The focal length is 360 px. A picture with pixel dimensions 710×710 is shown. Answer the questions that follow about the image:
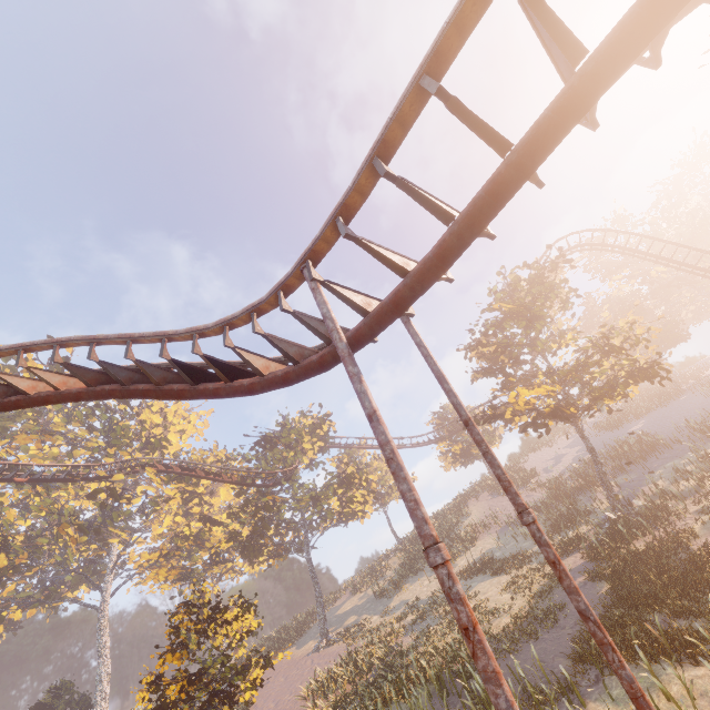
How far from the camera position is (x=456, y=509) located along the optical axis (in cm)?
4578

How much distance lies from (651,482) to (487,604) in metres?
12.6

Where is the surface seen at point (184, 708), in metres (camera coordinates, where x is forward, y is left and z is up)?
(13.76, 6.60, -13.69)

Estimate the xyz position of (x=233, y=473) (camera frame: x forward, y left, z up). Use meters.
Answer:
(32.12, 10.99, -10.69)

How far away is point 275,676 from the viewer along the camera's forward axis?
1093 inches

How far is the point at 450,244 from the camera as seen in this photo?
14.4 ft

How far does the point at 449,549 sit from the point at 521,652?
20.6 metres

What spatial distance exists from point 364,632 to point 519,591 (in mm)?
13247

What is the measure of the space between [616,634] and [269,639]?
1549 inches

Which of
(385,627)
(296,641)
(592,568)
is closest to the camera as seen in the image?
(592,568)

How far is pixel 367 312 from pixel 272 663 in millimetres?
17571

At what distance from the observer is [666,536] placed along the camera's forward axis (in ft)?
53.8

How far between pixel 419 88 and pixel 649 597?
57.5 feet

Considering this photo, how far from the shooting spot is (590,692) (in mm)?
9867

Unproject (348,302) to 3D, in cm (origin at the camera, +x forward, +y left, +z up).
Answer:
(526, 9, 78)

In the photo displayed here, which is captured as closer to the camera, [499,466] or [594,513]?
[499,466]

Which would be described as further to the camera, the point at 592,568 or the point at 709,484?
the point at 709,484

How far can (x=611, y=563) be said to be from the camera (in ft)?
54.0

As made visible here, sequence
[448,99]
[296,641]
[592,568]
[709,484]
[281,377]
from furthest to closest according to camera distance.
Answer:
[296,641] > [709,484] > [592,568] > [281,377] > [448,99]

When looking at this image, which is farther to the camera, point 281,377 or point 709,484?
point 709,484

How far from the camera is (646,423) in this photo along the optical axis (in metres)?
37.5

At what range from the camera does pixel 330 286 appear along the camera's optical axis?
5.10 meters

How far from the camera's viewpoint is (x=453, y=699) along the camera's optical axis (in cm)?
1279
